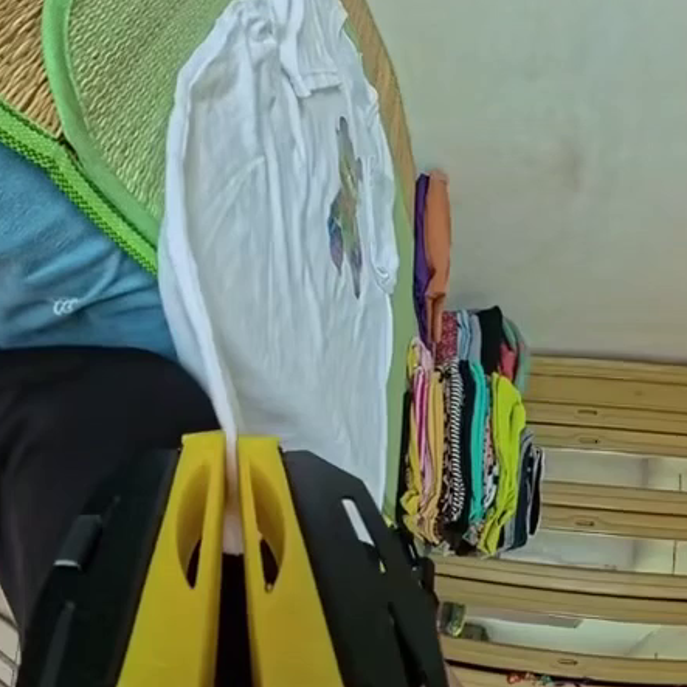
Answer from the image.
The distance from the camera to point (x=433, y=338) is 1.65 metres.
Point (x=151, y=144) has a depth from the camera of 0.26 metres.
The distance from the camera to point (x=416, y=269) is 1.47 metres.
